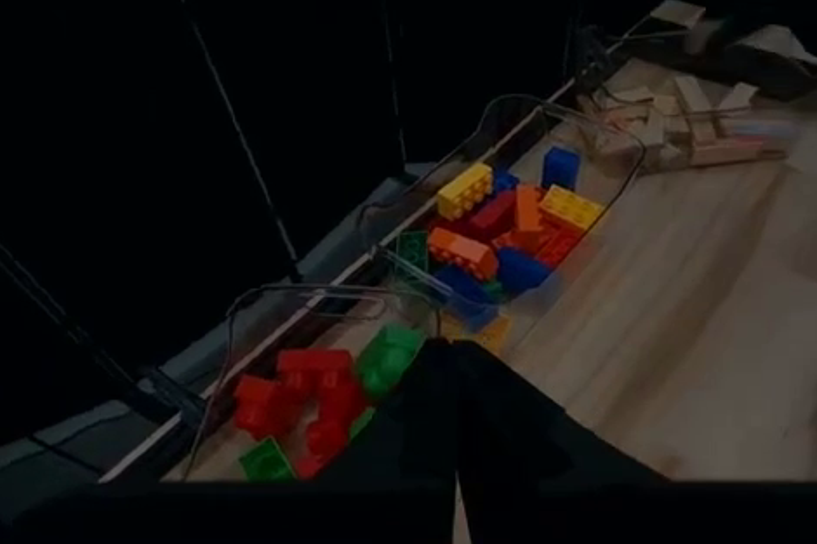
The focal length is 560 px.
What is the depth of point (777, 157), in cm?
66.1
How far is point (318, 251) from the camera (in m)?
1.838
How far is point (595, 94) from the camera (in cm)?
72.3
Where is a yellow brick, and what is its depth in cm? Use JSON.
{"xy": [576, 212], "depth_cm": 56.7}
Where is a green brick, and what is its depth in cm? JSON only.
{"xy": [386, 357], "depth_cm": 45.7}
